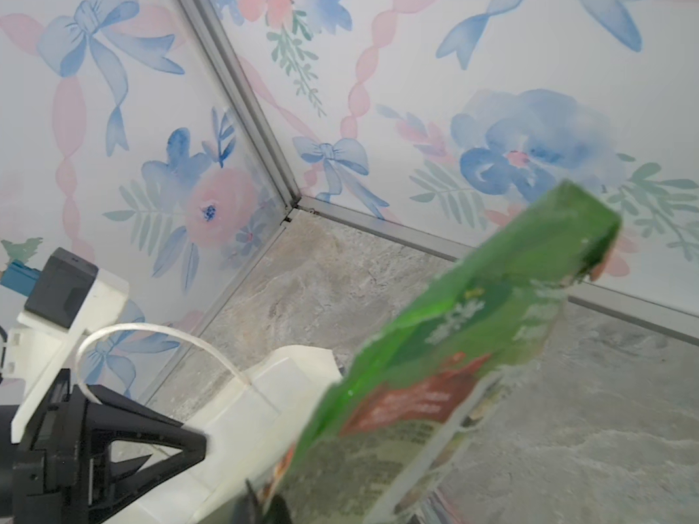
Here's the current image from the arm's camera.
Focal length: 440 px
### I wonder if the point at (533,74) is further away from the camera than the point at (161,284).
nope

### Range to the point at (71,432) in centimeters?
21cm

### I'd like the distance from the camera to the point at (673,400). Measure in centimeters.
46cm

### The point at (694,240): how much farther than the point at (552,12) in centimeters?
8cm

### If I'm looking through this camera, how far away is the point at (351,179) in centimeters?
69cm

